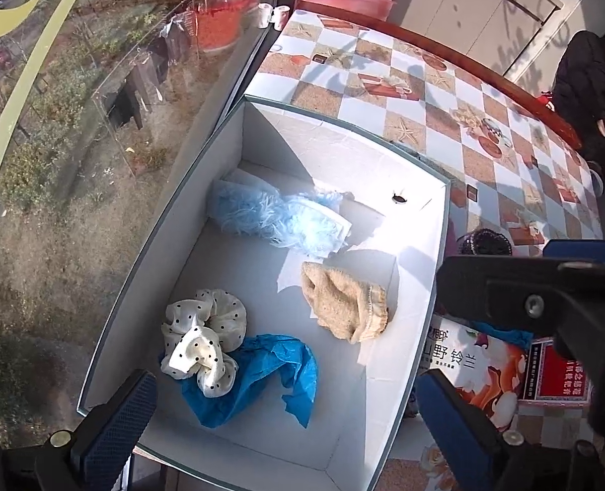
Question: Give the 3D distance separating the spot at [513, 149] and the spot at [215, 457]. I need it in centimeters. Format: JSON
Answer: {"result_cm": 63}

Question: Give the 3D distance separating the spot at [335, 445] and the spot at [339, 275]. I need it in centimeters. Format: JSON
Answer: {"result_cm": 16}

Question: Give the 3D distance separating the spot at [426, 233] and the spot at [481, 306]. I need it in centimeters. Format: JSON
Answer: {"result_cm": 21}

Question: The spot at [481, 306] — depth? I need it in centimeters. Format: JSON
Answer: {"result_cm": 7}

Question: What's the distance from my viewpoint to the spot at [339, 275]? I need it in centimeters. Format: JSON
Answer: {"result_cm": 25}

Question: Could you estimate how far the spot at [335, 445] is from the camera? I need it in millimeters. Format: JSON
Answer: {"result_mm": 241}

